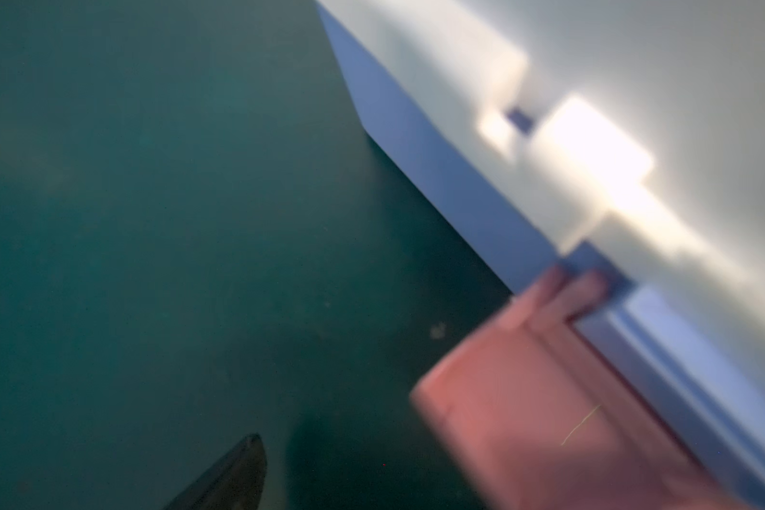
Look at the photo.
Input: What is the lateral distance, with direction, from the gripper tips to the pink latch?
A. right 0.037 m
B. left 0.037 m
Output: A.
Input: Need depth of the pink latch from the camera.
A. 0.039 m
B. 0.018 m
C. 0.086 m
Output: C.
